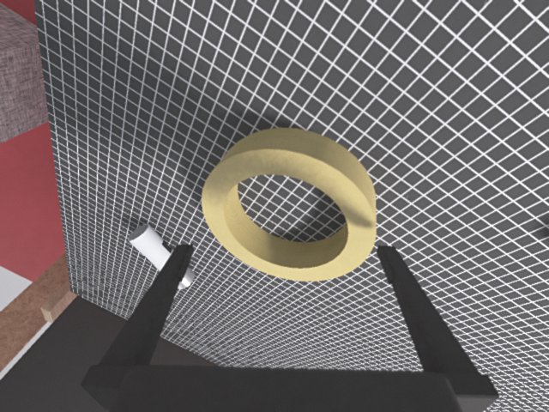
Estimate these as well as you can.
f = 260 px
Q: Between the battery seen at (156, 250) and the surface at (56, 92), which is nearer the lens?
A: The surface at (56, 92)
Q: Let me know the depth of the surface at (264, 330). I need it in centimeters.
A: ~32 centimeters
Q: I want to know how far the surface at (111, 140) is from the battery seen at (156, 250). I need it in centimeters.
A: ~10 centimeters
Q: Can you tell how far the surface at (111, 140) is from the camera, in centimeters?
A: ~18 centimeters
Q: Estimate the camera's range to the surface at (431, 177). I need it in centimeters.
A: ~14 centimeters
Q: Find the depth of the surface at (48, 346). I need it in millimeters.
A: ~450 millimeters
